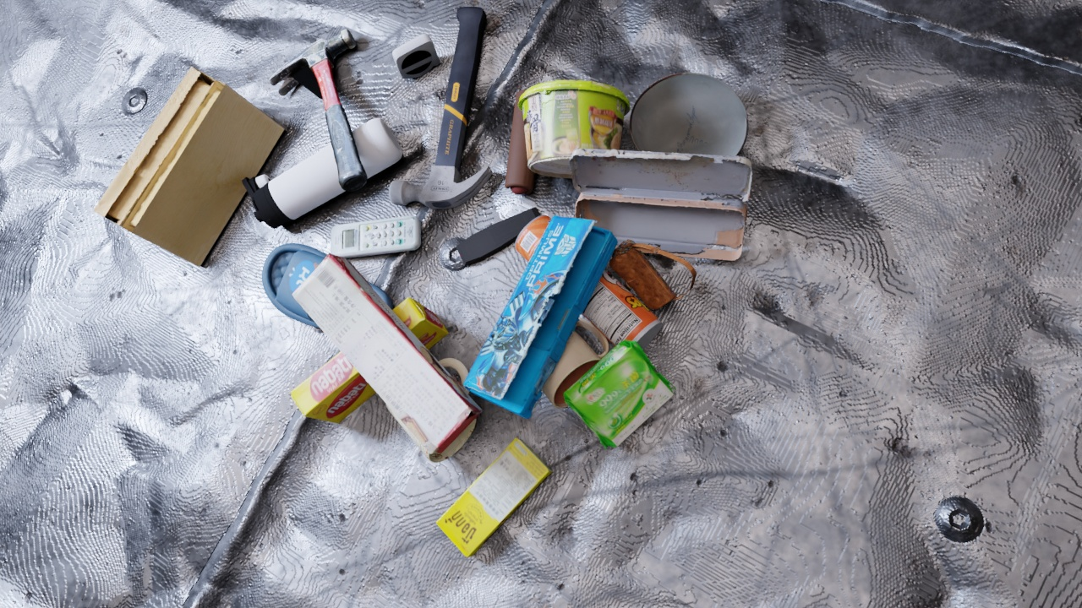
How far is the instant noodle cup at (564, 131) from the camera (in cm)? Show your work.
Edges: (517, 106), (630, 106)
True size ≈ 14.8 cm
Size in the image = 630 − 517 = 113 px
Focal length ≈ 780 px
Distance from the camera = focal length × true size ÷ size in the image = 780 × 14.8 ÷ 113 = 102.2 cm
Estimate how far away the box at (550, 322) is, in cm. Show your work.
Edges: (591, 220), (494, 403)
True size ≈ 24.7 cm
Size in the image = √((591 − 494)² + (403 − 220)²) = 207 px
Distance from the camera = focal length × true size ÷ size in the image = 780 × 24.7 ÷ 207 = 93.1 cm
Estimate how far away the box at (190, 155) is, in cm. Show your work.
Edges: (235, 92), (145, 240)
True size ≈ 25.4 cm
Size in the image = √((235 − 145)² + (240 − 92)²) = 173 px
Distance from the camera = focal length × true size ÷ size in the image = 780 × 25.4 ÷ 173 = 114.5 cm
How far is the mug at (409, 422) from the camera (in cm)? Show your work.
Edges: (467, 368), (411, 438)
True size ≈ 11.5 cm
Size in the image = √((467 − 411)² + (438 − 368)²) = 90 px
Distance from the camera = focal length × true size ÷ size in the image = 780 × 11.5 ÷ 90 = 99.7 cm
